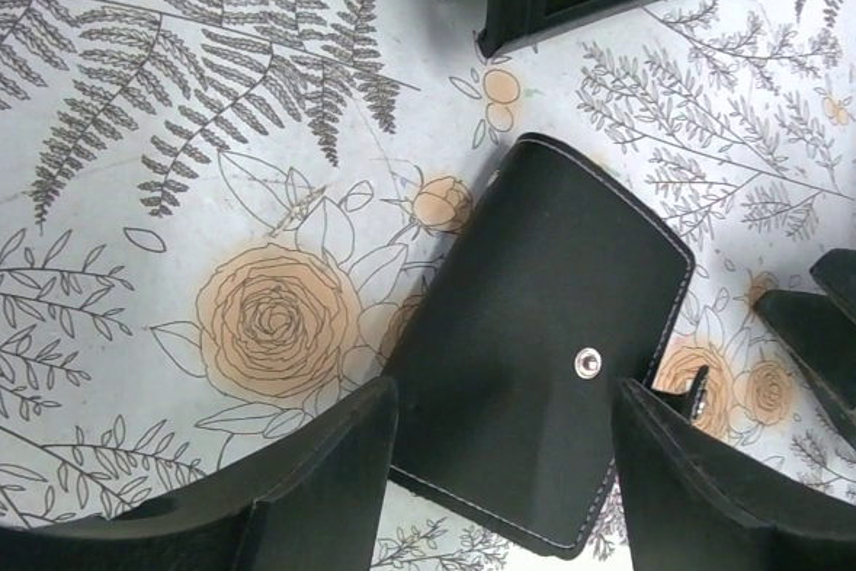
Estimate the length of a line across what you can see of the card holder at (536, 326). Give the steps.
True size ≈ 10.5 cm
Edges: (456, 512), (621, 186)
Size in pixels = √((621 - 456)² + (512 - 186)²) = 365 px
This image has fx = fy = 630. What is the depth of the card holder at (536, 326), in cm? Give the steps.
Depth = focal length · true size / size in pixels = 630 · 10.5 / 365 = 18.1 cm
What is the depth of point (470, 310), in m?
0.165
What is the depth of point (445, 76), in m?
0.185
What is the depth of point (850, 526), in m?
0.065
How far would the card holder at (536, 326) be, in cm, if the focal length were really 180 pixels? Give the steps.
Depth = focal length · true size / size in pixels = 180 · 10.5 / 365 = 5.2 cm
